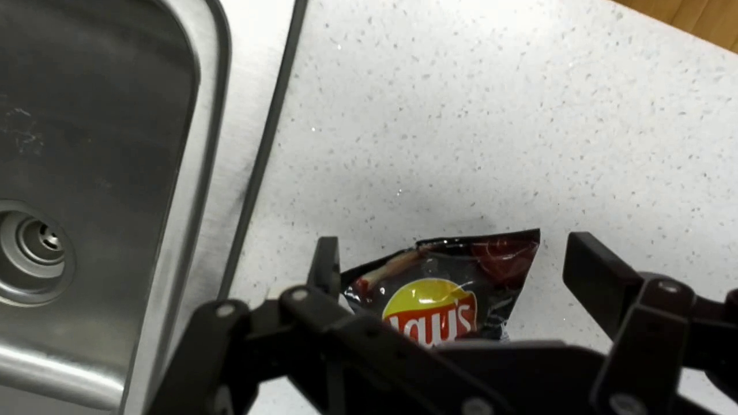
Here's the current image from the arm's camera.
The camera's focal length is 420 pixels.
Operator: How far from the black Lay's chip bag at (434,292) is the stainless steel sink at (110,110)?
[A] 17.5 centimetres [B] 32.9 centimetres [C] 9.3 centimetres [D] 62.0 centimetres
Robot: [B] 32.9 centimetres
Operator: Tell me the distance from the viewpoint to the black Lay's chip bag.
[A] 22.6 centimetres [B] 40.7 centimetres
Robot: [A] 22.6 centimetres
